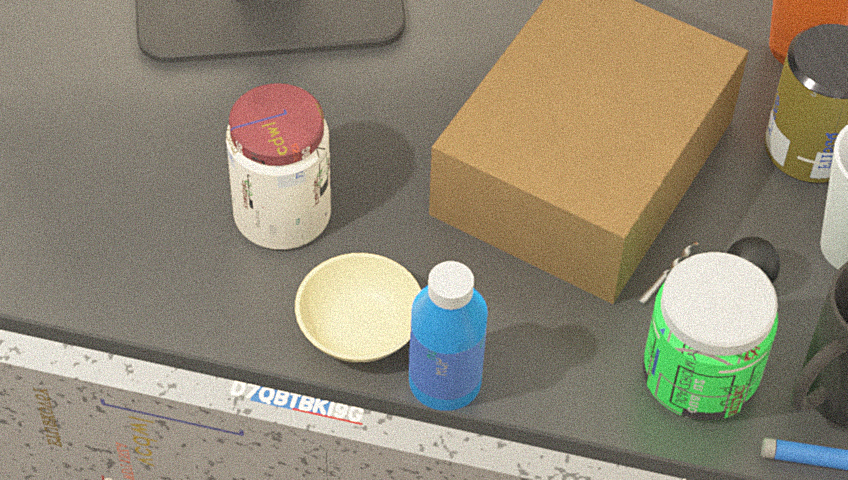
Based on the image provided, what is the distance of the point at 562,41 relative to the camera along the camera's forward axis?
57.13 inches

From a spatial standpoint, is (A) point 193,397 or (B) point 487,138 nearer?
(A) point 193,397

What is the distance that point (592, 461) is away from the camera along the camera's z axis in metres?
1.027

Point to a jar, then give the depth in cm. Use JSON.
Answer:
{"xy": [710, 336], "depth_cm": 127.8}

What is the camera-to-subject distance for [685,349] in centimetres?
129.2

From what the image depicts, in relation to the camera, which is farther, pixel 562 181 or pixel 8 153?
pixel 8 153

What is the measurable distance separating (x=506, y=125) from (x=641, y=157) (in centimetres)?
10.2

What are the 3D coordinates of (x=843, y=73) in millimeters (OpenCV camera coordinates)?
(310, -123, 1404)

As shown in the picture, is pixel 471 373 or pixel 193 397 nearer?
pixel 193 397

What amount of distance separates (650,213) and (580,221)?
61 mm

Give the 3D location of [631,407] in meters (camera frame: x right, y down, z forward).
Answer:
(0.148, 0.120, 1.359)

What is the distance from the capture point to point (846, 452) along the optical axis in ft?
4.350

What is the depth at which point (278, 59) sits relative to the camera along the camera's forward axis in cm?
154.5

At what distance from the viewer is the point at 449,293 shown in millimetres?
1261

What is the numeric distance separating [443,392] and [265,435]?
30.1 cm

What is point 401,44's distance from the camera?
1558 mm

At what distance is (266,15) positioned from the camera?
1.560m

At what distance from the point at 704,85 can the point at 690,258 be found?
0.568 ft
